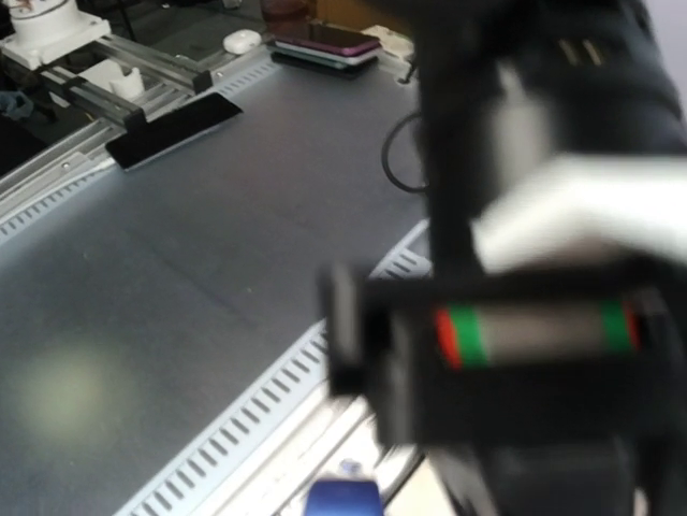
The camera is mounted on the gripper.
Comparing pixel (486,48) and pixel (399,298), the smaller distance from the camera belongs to pixel (399,298).
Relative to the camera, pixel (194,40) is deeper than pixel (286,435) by 244.2 centimeters.
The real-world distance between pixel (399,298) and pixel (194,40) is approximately 309.1 centimeters.
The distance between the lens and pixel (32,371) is 42.3 centimeters.
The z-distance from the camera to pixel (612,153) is 8.7 centimeters.
